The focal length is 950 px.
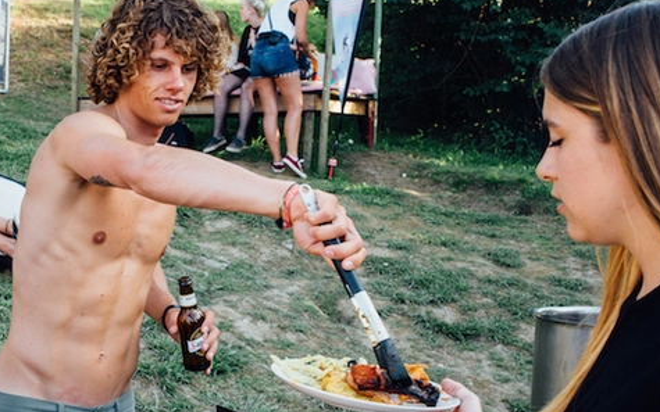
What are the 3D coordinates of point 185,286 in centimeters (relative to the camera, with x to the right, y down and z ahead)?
(-57, 32, 369)

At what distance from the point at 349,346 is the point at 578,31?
20.3 feet

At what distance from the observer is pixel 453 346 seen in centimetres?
834

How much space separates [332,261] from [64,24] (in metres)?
18.3

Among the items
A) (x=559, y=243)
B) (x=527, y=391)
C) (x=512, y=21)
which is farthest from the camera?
(x=512, y=21)

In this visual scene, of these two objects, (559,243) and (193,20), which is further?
(559,243)

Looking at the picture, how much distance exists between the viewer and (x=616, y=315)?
2.15 m

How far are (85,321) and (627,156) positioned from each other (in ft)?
7.14

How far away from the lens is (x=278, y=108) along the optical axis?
1271cm

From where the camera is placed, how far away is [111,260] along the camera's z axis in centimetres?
342

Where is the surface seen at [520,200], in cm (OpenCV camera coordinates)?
(243, -5, 1268)

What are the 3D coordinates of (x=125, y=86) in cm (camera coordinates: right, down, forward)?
(-77, -45, 355)

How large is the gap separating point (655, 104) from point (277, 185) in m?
1.11

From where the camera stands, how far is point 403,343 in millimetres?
8331

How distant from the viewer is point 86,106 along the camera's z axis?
13391mm

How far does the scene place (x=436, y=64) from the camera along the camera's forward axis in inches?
650

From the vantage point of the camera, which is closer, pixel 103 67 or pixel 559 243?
pixel 103 67

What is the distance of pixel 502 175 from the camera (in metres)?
13.5

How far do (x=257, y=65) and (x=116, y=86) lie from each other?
331 inches

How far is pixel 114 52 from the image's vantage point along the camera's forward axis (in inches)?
139

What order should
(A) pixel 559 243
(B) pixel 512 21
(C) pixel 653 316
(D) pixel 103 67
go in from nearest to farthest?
(C) pixel 653 316 < (D) pixel 103 67 < (A) pixel 559 243 < (B) pixel 512 21

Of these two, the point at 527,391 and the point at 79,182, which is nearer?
the point at 79,182

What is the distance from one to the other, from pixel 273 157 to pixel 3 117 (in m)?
3.96
